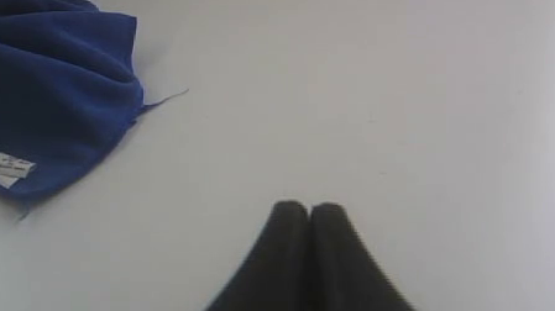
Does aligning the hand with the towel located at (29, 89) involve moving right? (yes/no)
no
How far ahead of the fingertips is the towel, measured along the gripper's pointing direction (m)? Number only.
0.252
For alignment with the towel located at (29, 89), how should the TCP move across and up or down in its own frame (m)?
0.166 to the left, then 0.061 down
